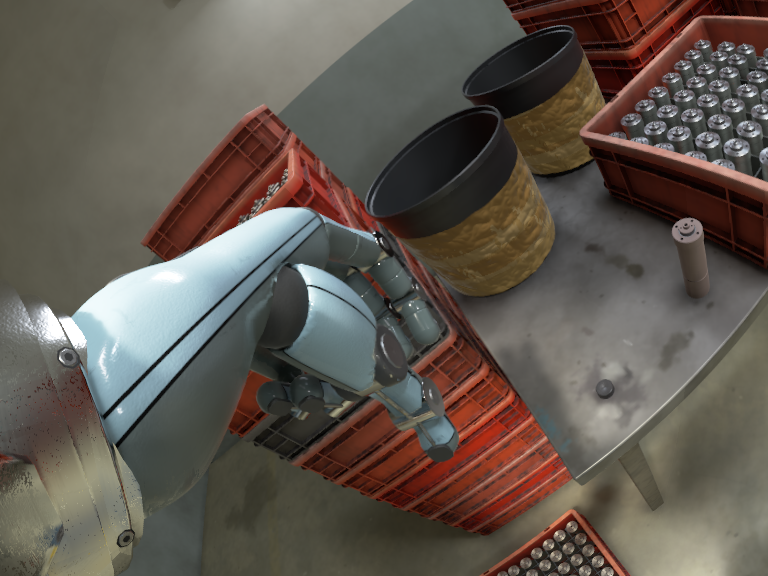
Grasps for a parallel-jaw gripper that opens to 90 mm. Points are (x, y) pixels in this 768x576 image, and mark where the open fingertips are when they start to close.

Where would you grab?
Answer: [[666, 251], [714, 241]]

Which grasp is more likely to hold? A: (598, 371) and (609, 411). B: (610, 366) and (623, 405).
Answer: A

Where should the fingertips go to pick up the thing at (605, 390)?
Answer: [[590, 399], [621, 380]]

